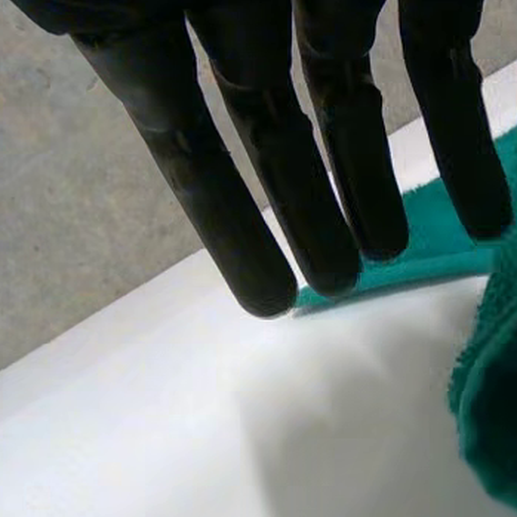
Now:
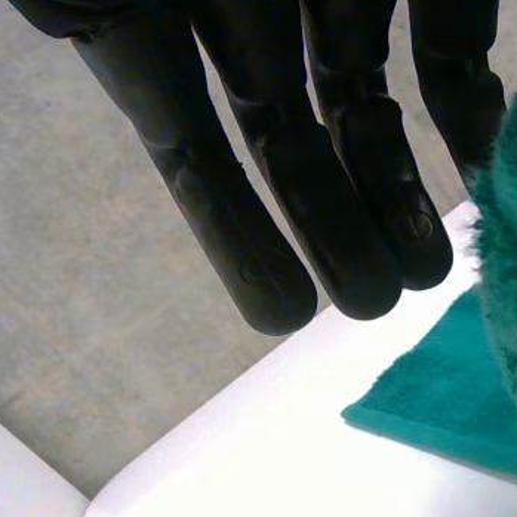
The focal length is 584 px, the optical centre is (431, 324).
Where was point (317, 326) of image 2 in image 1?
hidden
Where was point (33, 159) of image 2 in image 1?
out of view
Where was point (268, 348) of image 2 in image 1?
[156, 269]
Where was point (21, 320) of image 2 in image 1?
out of view
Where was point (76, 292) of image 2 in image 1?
out of view
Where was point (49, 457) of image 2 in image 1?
out of view
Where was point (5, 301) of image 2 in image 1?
out of view
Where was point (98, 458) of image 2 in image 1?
out of view
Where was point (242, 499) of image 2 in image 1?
[59, 506]
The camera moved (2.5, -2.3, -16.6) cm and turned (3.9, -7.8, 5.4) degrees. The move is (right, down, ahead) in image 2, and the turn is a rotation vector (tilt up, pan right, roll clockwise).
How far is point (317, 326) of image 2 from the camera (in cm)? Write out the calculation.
Match in image 1: hidden, so can't triangulate
Estimated depth ≈ 66.9 cm
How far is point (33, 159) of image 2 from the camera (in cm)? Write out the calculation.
Match in image 1: out of view, so can't triangulate
Estimated depth ≈ 59.2 cm
